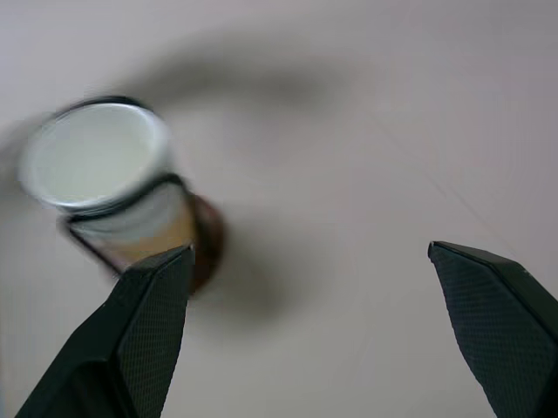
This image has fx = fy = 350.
<question>Camera distance of the surface at (227,259)?
A: 158mm
B: 283mm</question>
<answer>B: 283mm</answer>
<question>So how far away from us is the surface at (109,198) in this picture?
A: 99mm
B: 61mm
C: 38mm
D: 160mm</question>
<answer>D: 160mm</answer>
<question>Does the surface at (133,314) appear deeper in the image than the surface at (471,253)?
A: No
B: Yes</question>
<answer>A: No</answer>
<question>How far back from the lens is the surface at (156,388)?
A: 70mm
B: 120mm</question>
<answer>A: 70mm</answer>
<question>Let me check the distance from the surface at (227,259) to the surface at (156,388).
A: 375mm
B: 214mm</question>
<answer>B: 214mm</answer>
<question>Checking: how far is the surface at (496,340) from my camera right now?
A: 9mm
B: 19mm
C: 72mm
D: 37mm</question>
<answer>C: 72mm</answer>
<question>Checking: how far is the surface at (472,273) from my camera right now?
A: 48mm
B: 80mm</question>
<answer>B: 80mm</answer>
